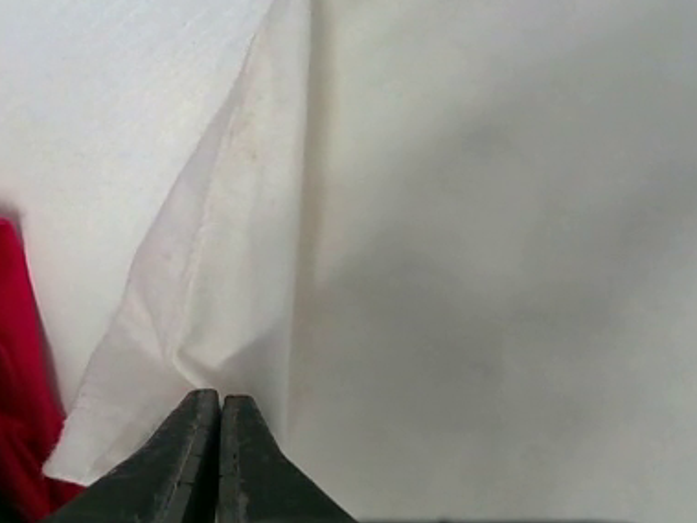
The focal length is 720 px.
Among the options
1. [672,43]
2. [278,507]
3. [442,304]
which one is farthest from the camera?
[442,304]

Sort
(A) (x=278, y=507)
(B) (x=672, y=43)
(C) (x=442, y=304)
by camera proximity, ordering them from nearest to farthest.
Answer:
(A) (x=278, y=507) < (B) (x=672, y=43) < (C) (x=442, y=304)

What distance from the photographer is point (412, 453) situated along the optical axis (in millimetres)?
160

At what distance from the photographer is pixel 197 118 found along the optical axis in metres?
0.154

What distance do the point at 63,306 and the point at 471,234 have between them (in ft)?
0.332

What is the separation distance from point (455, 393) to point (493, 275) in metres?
0.027

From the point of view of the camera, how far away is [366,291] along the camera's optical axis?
0.154 m

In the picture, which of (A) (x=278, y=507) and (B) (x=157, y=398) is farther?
(B) (x=157, y=398)

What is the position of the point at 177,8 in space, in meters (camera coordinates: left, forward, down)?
(0.035, 0.149, -0.052)

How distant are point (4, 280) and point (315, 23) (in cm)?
9.7

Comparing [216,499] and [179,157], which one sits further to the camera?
[179,157]

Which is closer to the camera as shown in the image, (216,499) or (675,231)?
(216,499)

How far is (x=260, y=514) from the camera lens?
8.2 cm

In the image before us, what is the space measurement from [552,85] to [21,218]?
12.4 cm

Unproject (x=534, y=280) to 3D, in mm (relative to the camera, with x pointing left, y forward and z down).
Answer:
(-35, 145, 4)

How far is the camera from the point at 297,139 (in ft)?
0.483

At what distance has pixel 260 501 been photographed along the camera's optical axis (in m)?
0.086

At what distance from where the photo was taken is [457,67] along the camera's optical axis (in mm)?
139

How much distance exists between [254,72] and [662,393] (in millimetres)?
101

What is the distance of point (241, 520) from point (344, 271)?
8.2cm

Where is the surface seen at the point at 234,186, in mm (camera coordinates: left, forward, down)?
(24, 151, -16)

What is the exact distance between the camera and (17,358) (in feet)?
0.567

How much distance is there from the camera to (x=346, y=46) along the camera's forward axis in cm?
14.3
